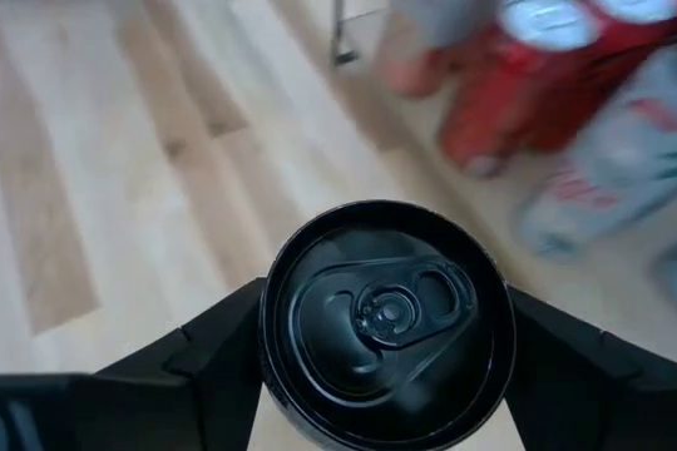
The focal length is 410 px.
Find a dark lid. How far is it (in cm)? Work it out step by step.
Location: (384, 323)
Endpoints: (277, 345), (509, 307)
Span in the image = √((509 - 277)² + (345 - 307)²) = 235 px
Actual span ≈ 5.2 cm
Distance = focal length · actual span / span in the image = 410 · 5.2 / 235 = 9.1 cm
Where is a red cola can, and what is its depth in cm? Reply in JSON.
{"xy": [529, 48], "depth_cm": 22.9}
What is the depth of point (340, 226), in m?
0.100
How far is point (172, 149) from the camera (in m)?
0.375
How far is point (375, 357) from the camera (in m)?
0.090
